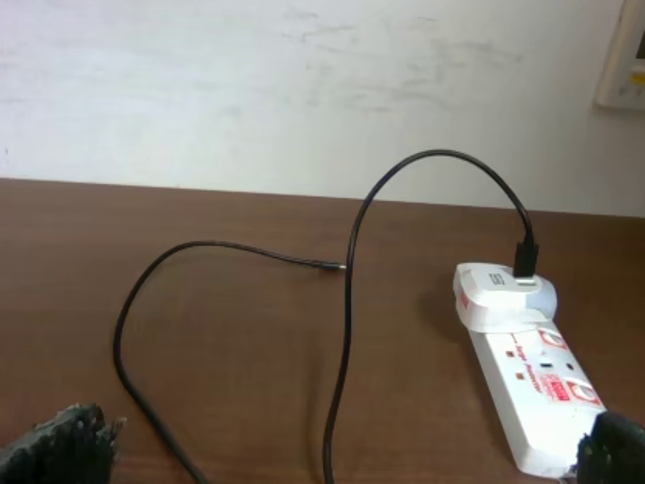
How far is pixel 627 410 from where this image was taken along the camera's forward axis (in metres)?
0.334

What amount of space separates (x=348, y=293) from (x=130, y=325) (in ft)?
0.556

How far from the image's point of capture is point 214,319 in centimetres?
40.1

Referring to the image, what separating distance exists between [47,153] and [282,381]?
0.436 m

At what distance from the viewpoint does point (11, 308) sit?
0.401 meters

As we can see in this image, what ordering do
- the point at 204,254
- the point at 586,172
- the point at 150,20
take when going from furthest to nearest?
the point at 586,172
the point at 150,20
the point at 204,254

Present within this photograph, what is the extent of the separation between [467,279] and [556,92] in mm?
315

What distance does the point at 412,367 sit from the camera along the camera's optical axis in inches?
14.33

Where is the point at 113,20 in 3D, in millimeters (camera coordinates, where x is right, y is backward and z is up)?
(-215, -534, 229)

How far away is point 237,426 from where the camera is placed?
1.017 feet

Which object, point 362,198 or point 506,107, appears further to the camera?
point 362,198

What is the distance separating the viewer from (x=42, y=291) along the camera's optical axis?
1.389 ft

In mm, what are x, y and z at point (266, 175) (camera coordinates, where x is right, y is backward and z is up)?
(-66, -613, 80)

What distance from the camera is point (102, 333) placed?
1.245 ft

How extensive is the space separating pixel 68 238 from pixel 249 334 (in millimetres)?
233

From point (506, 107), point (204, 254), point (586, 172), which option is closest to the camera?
point (204, 254)

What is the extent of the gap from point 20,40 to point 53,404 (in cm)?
41.2

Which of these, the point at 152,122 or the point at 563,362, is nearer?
the point at 563,362

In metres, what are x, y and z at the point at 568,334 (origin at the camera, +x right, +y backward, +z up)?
(0.207, -0.408, -0.078)

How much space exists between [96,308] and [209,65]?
11.45 inches

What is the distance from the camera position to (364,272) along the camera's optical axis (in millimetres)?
474

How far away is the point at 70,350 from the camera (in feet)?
1.190

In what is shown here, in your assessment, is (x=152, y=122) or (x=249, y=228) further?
(x=152, y=122)
